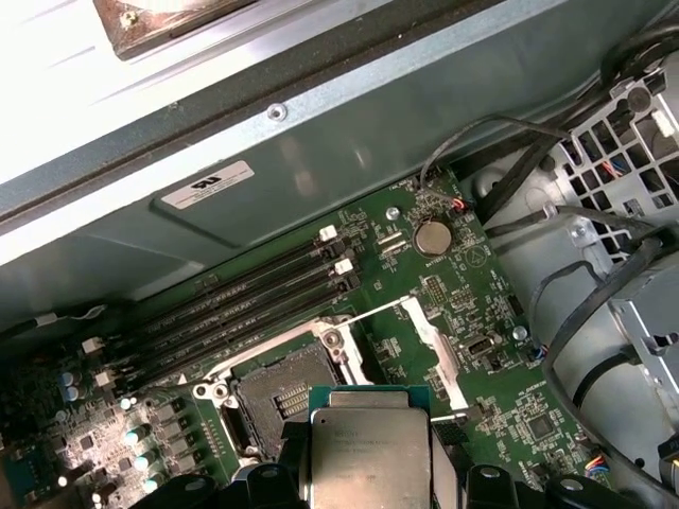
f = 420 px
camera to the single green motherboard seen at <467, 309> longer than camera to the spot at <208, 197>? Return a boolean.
True
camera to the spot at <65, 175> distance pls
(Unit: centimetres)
10.3 centimetres
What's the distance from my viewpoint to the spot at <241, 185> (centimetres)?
15.4 centimetres
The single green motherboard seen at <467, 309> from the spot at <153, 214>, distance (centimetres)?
17.7 centimetres
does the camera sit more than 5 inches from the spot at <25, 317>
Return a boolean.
True
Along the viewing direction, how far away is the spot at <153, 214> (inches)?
5.6 inches
